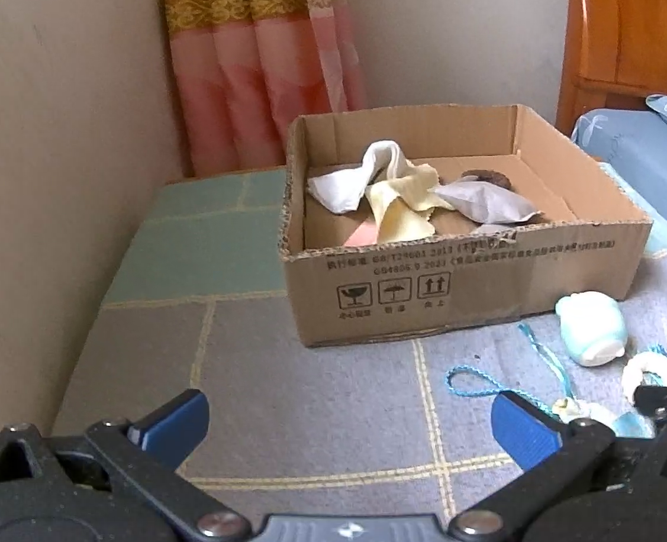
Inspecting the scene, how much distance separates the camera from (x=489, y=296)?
27.5cm

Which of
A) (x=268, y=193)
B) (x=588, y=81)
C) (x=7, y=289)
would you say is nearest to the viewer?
(x=7, y=289)

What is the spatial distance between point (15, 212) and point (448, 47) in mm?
1102

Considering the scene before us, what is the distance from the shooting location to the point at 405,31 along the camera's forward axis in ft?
3.333

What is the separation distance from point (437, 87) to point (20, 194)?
3.568ft

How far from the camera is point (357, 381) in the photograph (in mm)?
270

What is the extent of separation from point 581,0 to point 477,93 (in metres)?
0.417

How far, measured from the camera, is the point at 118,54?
1.490ft

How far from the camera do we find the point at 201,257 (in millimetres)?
385

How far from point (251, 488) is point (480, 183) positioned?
0.917 feet

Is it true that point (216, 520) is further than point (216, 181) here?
No

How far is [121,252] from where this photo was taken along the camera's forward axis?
442mm

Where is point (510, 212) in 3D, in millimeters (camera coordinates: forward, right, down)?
(312, 133, -45)

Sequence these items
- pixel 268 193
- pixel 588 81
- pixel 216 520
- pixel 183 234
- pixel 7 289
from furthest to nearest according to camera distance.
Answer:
1. pixel 588 81
2. pixel 268 193
3. pixel 183 234
4. pixel 7 289
5. pixel 216 520

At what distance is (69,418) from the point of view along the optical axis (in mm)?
260

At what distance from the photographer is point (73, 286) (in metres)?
0.338

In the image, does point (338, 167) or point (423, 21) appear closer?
point (338, 167)

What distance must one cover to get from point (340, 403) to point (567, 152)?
30.1 centimetres

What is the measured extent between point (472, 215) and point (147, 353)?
0.896ft

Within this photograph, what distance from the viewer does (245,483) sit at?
0.726 ft

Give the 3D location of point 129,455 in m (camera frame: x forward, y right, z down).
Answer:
(0.077, -0.042, 0.037)

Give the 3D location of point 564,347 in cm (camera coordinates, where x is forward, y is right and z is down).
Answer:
(27.2, 16.0, 5.2)

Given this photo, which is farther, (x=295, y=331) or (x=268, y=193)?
(x=268, y=193)
